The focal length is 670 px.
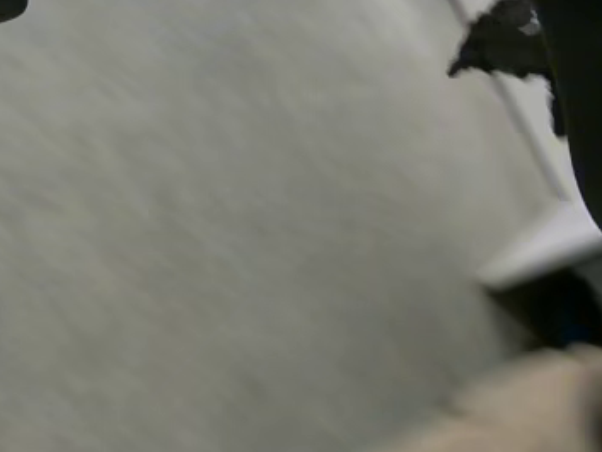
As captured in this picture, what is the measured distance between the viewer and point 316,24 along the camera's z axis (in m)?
1.65

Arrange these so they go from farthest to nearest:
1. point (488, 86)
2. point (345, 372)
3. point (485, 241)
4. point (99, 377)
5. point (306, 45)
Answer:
point (488, 86) > point (485, 241) > point (306, 45) > point (345, 372) > point (99, 377)

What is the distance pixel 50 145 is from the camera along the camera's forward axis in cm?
87.1

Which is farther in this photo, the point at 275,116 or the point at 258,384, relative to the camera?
the point at 275,116

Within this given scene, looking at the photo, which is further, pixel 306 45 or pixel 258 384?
pixel 306 45

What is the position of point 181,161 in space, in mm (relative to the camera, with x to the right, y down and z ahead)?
(-193, -105, 1064)

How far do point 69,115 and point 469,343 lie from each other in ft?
3.51

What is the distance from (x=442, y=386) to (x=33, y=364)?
0.91 metres

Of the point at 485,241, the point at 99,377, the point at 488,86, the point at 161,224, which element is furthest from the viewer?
the point at 488,86

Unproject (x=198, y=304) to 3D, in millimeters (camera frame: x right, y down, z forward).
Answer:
(-149, 112, 975)

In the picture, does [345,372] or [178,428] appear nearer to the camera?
[178,428]

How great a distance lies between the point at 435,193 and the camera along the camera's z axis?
70.58 inches

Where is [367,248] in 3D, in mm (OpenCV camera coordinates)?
(135, 44, 1405)

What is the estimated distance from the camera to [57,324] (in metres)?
0.79

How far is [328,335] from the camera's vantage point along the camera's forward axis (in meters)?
1.19

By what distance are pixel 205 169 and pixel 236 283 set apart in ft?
0.65

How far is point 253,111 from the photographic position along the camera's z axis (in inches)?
50.26

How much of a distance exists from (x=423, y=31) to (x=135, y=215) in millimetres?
1623

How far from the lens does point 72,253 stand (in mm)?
838

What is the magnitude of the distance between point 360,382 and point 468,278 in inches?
24.79

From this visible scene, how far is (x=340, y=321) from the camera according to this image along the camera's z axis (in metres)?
1.23

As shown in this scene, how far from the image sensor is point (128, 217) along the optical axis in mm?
931

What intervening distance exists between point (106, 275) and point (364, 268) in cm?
62.6
